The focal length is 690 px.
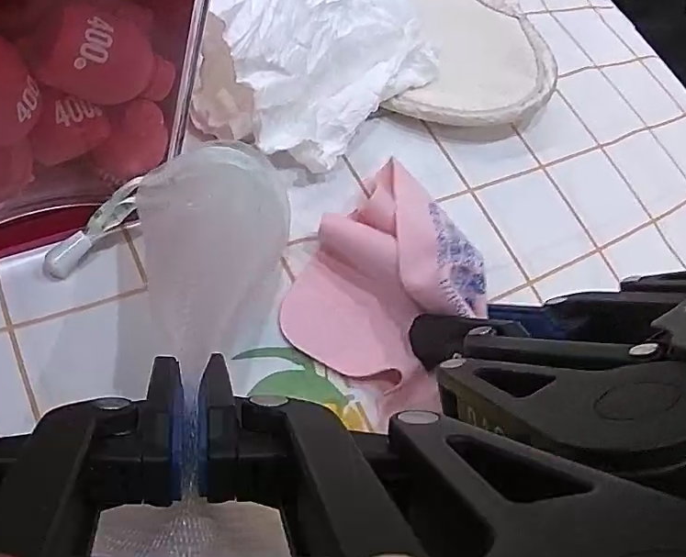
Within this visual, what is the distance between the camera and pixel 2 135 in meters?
0.177

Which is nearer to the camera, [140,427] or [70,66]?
[140,427]

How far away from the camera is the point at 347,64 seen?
0.278 meters

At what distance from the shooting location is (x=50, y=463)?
0.262ft

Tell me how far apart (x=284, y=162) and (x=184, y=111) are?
69 millimetres

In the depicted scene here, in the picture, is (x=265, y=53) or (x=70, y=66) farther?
(x=265, y=53)

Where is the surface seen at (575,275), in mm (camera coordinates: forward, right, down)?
(298, 105, 1)

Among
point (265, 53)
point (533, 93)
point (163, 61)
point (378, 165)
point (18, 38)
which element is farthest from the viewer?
point (533, 93)

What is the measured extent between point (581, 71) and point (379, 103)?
0.517 feet

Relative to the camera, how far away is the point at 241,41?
9.52 inches

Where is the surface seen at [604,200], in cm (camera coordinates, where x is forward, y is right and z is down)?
(32.9, 13.4, -3.6)

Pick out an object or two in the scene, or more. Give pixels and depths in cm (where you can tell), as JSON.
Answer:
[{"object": "bench", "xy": [607, 184], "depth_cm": 33.7}, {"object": "clear pouch", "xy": [212, 230]}]

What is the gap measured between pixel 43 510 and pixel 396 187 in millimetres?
202

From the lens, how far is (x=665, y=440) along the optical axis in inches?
4.50

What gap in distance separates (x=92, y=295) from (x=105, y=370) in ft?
0.093

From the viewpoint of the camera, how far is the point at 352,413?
0.231 metres

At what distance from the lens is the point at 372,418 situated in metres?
0.232

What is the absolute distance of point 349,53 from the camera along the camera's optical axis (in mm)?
278
